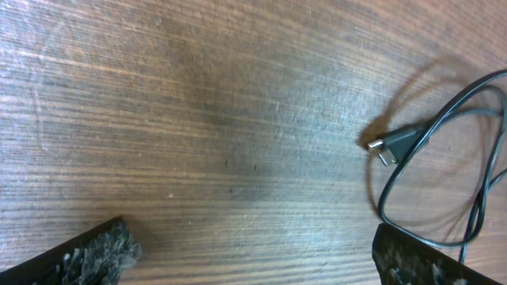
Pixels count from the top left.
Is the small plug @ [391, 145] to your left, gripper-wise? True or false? False
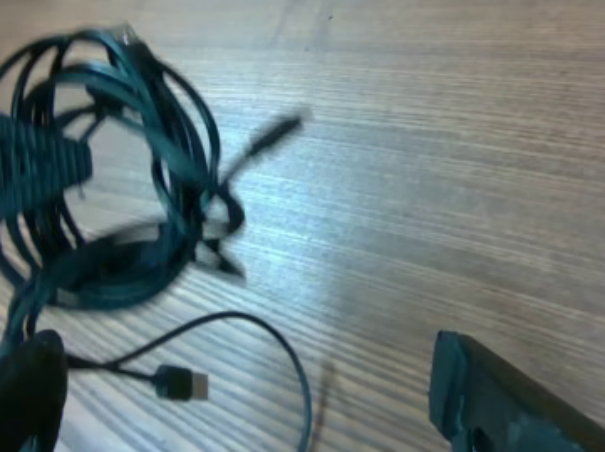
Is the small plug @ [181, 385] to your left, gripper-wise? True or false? True
